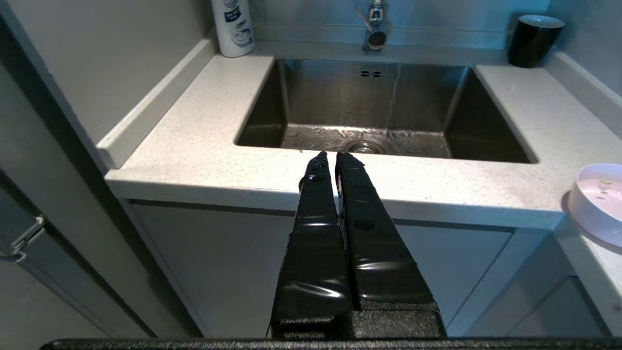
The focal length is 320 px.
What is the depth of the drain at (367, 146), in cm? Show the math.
Actual size ≈ 10.1 cm
Edge pixels: (345, 145), (382, 148)
Apparent size = sqrt((382 - 345)^2 + (148 - 145)^2) = 37 px
Depth = focal length * actual size / apparent size = 320 * 10.1 / 37 = 87.4 cm
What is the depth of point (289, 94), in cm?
87.9
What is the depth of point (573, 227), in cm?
40.7
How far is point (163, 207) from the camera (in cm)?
52.0
